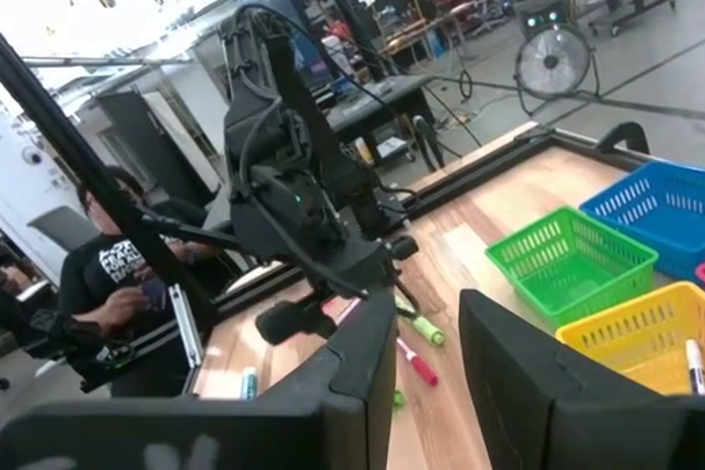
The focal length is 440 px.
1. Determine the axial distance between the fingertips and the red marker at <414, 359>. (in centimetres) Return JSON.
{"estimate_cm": 30.9}
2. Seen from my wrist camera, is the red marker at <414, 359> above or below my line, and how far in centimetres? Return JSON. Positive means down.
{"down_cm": 25.0}
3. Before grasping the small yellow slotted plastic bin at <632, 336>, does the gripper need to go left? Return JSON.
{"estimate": false}
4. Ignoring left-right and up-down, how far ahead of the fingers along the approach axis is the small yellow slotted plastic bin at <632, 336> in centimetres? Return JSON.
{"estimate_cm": 21.3}
